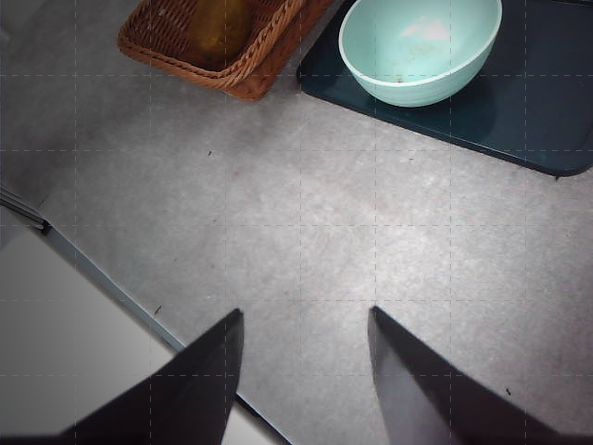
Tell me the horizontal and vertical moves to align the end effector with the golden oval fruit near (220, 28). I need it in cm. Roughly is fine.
left by 8 cm, then up by 10 cm
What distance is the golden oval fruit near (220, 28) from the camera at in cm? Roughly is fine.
42 cm
